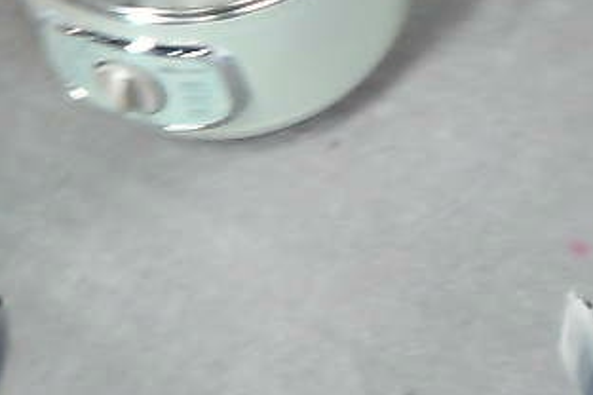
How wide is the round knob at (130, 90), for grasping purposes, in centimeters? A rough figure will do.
3 centimeters
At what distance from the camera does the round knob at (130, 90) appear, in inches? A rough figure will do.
18 inches
